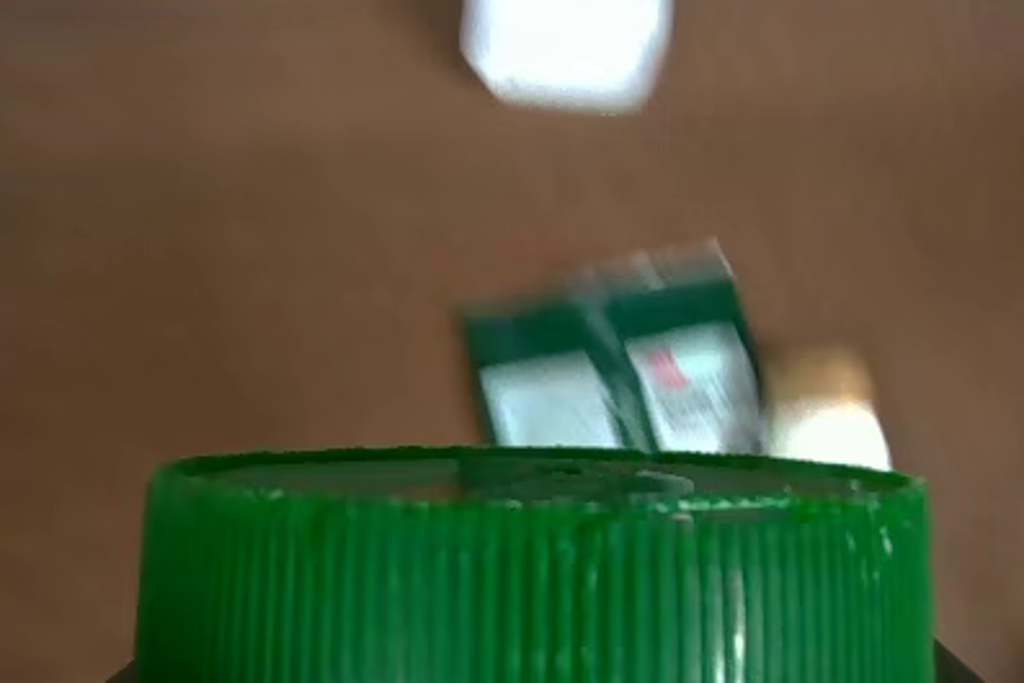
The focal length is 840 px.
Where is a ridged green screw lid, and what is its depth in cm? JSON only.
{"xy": [478, 637], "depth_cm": 5.7}
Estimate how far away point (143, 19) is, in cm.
43.7
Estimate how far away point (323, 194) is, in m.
0.42
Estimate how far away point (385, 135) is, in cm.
43.6
